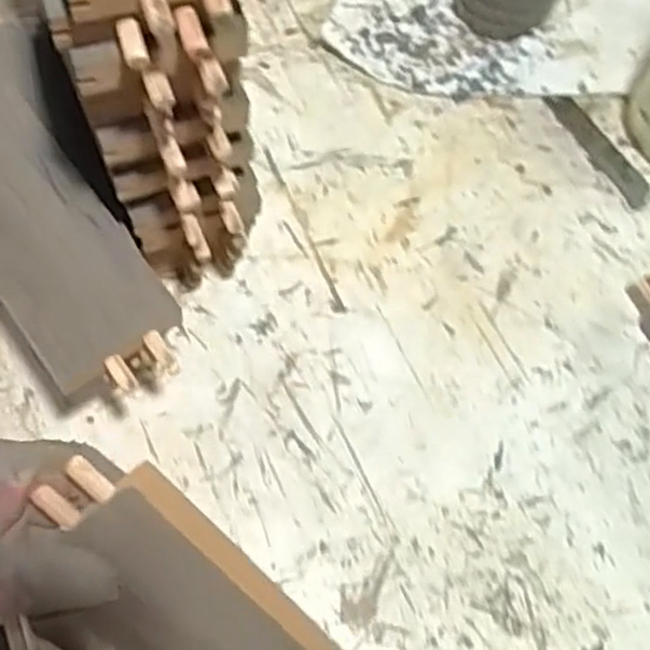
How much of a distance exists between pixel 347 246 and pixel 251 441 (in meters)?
0.133

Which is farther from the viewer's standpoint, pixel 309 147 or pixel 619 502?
pixel 309 147

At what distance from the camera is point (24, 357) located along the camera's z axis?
16.36 inches

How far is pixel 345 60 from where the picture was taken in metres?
0.520

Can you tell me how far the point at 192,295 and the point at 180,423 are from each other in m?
0.076

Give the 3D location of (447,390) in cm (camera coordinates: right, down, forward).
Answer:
(6.7, 3.7, 43.8)

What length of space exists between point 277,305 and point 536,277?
0.154 meters

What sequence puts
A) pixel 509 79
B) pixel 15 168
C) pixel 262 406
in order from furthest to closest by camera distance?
1. pixel 509 79
2. pixel 262 406
3. pixel 15 168

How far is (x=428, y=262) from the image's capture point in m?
0.469

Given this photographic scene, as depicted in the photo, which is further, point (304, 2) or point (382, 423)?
point (304, 2)

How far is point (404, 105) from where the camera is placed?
51.4 centimetres

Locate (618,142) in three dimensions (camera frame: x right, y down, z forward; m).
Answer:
(0.186, -0.116, 0.522)

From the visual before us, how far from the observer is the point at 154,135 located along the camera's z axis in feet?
1.028

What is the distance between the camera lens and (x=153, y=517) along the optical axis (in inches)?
10.39

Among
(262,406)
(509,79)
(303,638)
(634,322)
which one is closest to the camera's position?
(303,638)

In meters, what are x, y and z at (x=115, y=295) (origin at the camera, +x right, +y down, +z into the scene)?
(-0.095, -0.013, 0.349)

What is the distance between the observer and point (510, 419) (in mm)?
435

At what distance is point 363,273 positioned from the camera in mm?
463

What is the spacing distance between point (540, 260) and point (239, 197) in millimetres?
191

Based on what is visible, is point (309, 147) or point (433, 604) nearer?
point (433, 604)

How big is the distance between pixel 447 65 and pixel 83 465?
0.379 m

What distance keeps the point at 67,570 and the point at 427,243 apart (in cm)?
29.1

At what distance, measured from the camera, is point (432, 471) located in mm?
419
